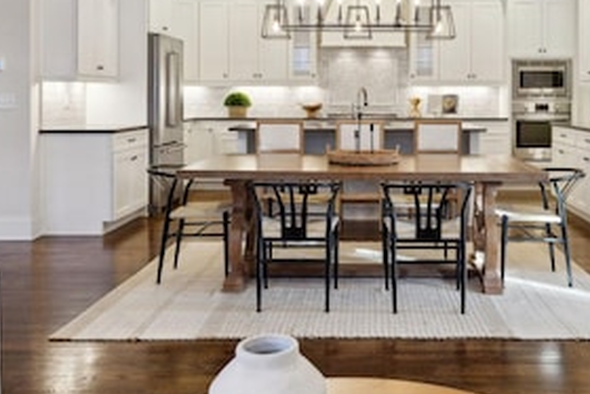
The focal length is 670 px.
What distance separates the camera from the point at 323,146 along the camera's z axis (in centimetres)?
611

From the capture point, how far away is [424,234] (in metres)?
3.93

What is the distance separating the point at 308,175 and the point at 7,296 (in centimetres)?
189

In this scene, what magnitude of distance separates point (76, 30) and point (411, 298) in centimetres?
368

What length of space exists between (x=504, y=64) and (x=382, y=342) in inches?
228

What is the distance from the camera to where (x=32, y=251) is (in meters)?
5.30

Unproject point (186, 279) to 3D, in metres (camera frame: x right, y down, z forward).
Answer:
(-0.66, 0.49, 4.42)

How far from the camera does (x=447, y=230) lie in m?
3.82

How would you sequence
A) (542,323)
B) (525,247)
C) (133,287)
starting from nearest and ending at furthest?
1. (542,323)
2. (133,287)
3. (525,247)

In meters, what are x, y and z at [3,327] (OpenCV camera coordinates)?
(-1.42, 0.62, 3.65)

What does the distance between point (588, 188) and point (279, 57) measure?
4167 millimetres

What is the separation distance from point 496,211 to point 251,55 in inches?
200

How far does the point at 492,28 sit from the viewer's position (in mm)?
8072

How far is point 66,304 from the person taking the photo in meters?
4.00

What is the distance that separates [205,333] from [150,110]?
371cm

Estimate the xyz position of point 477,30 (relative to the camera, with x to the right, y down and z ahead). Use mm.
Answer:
(2322, -2113, 8098)

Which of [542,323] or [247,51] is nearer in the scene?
[542,323]

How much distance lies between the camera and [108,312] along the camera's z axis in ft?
12.5

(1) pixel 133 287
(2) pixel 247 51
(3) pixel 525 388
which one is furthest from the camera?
(2) pixel 247 51

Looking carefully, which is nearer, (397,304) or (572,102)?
(397,304)

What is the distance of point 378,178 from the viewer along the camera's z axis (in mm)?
3620

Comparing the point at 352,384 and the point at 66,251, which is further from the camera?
the point at 66,251

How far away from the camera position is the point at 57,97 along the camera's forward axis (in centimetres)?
640
